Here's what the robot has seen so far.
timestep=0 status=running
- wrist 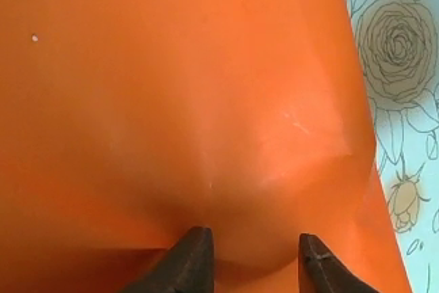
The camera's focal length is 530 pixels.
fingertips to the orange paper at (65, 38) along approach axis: 2.6 centimeters
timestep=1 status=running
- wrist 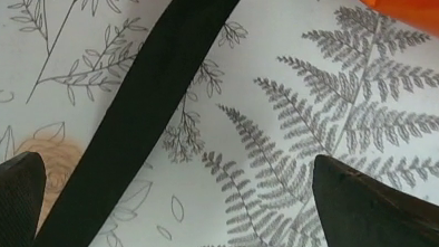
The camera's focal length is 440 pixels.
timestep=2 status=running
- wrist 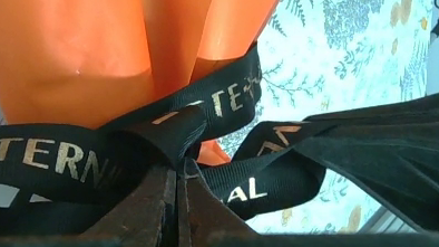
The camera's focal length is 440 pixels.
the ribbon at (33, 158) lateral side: left
